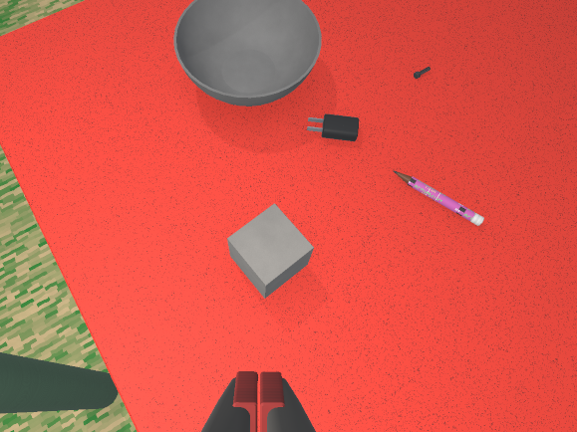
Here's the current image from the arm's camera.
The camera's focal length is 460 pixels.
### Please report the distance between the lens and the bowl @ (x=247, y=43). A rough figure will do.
The camera is 58 cm from the bowl @ (x=247, y=43).

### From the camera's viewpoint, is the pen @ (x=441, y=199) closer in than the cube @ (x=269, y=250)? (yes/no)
no

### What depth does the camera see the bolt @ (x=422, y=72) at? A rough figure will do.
Roughly 58 cm from the viewpoint.

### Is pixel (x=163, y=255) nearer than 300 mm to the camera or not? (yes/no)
no

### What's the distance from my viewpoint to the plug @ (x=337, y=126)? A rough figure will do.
Its depth is about 53 cm.

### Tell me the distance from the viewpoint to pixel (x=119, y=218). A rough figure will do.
Around 49 cm.

